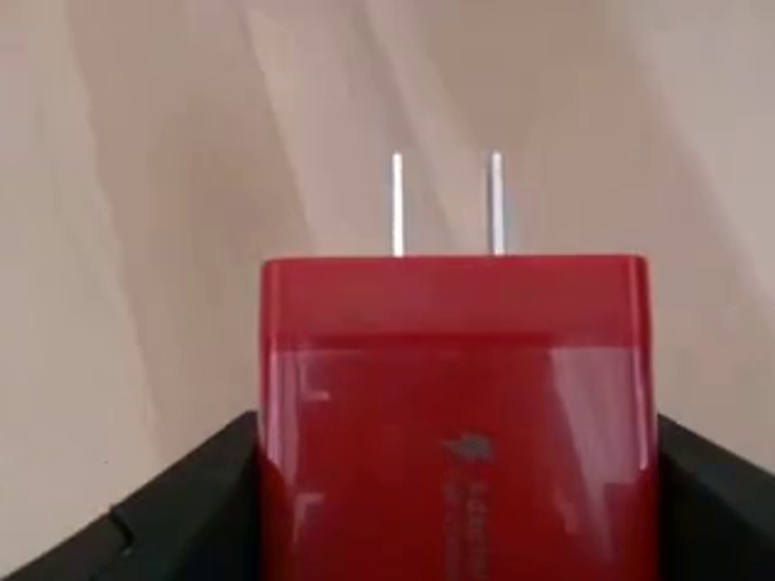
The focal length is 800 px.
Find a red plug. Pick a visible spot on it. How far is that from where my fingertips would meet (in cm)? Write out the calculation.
Where the fingertips would meet: at (457, 447), depth ≈ 10.9 cm
Red plug: at (462, 484), depth ≈ 8.7 cm
Forward = object depth - fingertip depth = 8.7 - 10.9 = -2.2 cm
Right of the fingertips ≈ -0.2 cm
Down from the fingertips ≈ 0.0 cm
Straight-line distance = √(forward² + right² + down²) = √((-2.2)² + (-0.2)² + 0.0²) = 2.2 cm
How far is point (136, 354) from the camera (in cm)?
19.5
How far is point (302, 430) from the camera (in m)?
0.088
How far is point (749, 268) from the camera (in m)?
0.183
